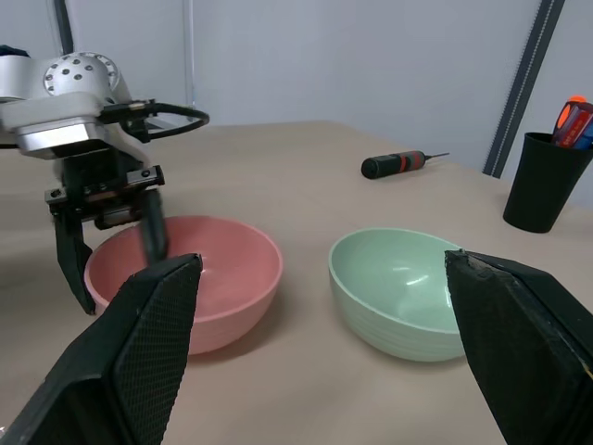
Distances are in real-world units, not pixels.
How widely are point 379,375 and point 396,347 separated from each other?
2.6 cm

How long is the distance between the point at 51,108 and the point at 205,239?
148 mm

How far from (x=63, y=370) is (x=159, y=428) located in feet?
0.08

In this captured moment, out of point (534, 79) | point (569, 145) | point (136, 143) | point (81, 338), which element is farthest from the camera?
point (534, 79)

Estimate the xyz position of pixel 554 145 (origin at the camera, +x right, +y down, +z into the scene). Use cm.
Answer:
(31.6, -9.3, 43.5)

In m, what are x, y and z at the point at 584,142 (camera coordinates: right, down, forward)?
(0.345, -0.094, 0.426)

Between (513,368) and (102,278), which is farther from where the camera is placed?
(102,278)

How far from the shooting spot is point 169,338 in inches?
3.01

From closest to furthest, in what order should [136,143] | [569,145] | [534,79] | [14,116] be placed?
1. [14,116]
2. [136,143]
3. [569,145]
4. [534,79]

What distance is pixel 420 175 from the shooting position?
2.121 feet

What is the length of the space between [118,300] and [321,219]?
1.269ft

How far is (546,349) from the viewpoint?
0.197ft

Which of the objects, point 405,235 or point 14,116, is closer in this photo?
point 14,116

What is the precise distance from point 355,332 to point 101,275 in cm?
17.7

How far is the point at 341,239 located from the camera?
304 millimetres

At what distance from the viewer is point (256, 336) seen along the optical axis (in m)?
0.27

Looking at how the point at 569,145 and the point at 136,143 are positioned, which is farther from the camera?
the point at 569,145

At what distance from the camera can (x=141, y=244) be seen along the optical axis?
0.864ft

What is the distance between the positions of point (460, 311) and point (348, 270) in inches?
8.56

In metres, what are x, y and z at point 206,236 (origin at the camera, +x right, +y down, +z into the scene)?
(-0.073, 0.012, 0.311)

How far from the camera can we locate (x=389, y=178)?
0.62 metres

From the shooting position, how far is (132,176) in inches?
10.33

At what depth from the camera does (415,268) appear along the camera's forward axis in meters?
0.33
